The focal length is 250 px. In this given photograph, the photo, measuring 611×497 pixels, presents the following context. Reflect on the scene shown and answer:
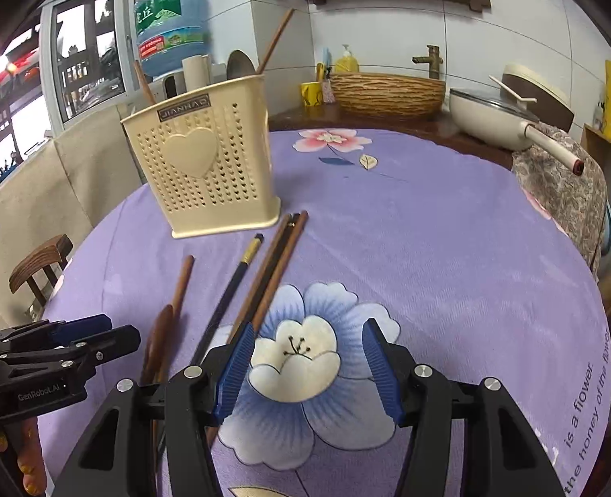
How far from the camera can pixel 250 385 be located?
136 millimetres

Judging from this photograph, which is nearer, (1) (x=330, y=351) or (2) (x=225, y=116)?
(1) (x=330, y=351)

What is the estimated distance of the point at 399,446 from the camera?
0.312ft

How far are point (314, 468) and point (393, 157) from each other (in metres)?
0.415

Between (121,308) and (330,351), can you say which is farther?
(121,308)

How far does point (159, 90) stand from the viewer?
554mm

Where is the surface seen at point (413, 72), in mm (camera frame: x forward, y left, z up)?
(755, -437, 736)

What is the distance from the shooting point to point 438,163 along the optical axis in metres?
0.346

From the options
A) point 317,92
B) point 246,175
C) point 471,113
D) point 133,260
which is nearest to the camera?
point 246,175

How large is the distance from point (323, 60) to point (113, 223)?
1025 mm

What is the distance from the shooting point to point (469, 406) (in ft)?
0.188

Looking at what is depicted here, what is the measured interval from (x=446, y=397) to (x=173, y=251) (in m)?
0.273

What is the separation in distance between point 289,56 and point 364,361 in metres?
1.056

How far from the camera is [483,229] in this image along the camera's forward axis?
214 mm

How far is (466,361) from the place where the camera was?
4.86 inches

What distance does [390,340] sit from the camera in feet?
0.486

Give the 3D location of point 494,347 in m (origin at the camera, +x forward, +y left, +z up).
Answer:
(0.124, -0.132, -0.067)

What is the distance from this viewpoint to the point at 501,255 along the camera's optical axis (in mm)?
183

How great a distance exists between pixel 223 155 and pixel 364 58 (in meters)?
1.009

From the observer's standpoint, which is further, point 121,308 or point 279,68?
point 279,68

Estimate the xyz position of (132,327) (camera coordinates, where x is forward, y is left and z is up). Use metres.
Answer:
(0.129, 0.117, -0.051)

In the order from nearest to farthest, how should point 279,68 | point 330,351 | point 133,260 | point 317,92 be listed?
1. point 330,351
2. point 133,260
3. point 279,68
4. point 317,92

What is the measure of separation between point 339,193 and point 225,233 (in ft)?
0.468
